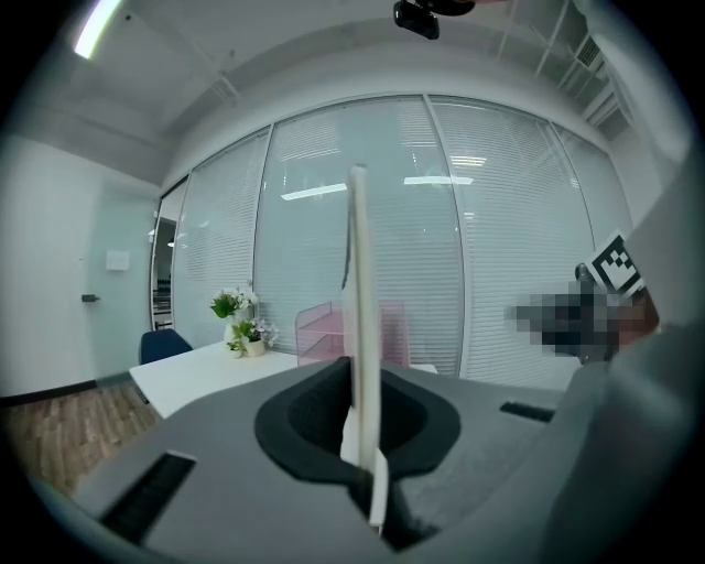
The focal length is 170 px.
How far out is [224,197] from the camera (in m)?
0.98

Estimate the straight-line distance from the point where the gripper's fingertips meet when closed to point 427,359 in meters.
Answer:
0.72

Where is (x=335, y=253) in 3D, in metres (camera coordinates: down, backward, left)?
(-0.125, -0.772, 0.082)

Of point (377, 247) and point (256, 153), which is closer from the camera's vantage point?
point (377, 247)

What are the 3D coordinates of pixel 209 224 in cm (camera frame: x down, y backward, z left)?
(-42.5, -99.2, 107.8)

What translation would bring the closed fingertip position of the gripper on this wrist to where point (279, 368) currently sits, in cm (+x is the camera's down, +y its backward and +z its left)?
(31.4, -50.2, 31.4)

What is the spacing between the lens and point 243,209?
2.993 ft

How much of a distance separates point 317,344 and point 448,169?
3.185ft

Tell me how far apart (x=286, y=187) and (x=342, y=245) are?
49.9cm

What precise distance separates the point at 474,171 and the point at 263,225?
3.841 feet

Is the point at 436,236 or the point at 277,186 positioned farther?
the point at 277,186

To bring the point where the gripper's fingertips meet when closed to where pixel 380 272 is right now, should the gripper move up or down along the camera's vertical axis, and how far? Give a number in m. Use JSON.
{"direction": "up", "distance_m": 0.088}

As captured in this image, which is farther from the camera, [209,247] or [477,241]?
[209,247]

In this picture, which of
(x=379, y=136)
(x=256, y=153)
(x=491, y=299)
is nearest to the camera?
(x=491, y=299)

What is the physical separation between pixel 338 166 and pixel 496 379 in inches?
53.31

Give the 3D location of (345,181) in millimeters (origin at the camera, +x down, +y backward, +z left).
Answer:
(-512, -781, 38)

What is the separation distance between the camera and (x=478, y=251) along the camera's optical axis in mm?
634

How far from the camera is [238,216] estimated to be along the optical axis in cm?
92.0

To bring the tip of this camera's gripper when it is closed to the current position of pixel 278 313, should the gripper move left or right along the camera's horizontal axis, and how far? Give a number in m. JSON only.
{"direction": "left", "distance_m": 0.398}

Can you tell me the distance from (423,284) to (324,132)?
106.7cm

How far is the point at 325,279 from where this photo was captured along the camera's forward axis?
2.545 feet

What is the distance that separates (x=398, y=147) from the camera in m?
0.74

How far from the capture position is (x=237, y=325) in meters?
0.71

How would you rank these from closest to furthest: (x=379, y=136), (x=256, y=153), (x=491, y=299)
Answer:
(x=491, y=299), (x=379, y=136), (x=256, y=153)

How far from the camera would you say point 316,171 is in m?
0.82

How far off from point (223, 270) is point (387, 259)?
101.7 centimetres

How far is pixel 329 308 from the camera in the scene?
0.71m
